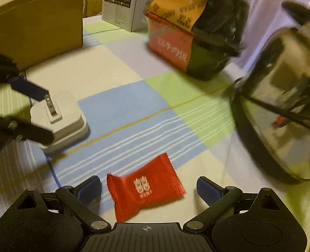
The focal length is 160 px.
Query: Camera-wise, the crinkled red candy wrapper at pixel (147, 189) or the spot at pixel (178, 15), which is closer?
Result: The crinkled red candy wrapper at pixel (147, 189).
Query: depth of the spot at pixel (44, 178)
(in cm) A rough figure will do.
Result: About 13 centimetres.
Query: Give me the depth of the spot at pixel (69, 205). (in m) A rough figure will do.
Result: About 0.06 metres.
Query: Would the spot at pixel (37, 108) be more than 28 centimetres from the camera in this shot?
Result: No.
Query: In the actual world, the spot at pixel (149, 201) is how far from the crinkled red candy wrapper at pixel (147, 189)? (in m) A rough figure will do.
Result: About 0.01 metres.
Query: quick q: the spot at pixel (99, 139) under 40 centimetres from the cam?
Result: Yes.
